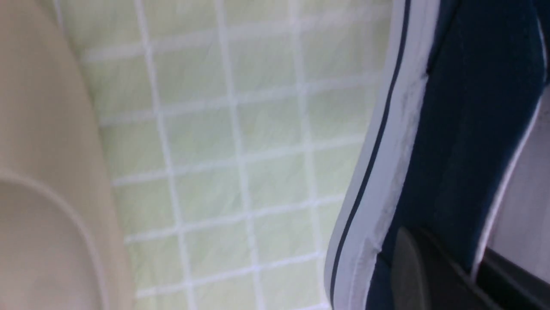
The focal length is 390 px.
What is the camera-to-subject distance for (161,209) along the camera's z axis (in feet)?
0.87

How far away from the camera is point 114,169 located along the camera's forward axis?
257 mm

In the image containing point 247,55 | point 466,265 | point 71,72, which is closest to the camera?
point 466,265

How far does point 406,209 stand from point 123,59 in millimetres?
204

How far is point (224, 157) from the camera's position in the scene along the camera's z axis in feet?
0.87

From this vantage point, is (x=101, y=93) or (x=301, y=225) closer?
(x=101, y=93)

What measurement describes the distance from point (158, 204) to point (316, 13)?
0.17 metres

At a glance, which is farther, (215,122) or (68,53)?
(215,122)

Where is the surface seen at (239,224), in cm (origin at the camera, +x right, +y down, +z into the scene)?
(-2.7, 4.6, 27.6)

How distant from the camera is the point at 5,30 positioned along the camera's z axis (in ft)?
0.65

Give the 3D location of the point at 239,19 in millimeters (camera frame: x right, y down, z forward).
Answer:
(-24, -90, 250)

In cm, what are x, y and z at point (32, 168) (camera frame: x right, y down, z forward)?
(-12.1, 0.5, 19.3)

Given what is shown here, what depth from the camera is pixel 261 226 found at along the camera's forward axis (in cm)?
27.8

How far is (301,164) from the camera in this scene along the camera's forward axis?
275 mm

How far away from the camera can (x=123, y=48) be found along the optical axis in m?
0.24

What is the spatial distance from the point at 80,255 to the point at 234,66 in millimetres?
155

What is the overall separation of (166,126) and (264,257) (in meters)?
0.12

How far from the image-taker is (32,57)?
204mm

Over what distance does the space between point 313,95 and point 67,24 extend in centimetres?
15.9

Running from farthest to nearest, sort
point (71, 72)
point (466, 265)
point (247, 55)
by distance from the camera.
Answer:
point (247, 55), point (71, 72), point (466, 265)

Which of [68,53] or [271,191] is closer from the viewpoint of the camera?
[68,53]

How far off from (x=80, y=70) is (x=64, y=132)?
51 millimetres

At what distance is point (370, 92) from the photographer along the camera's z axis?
27.2 centimetres
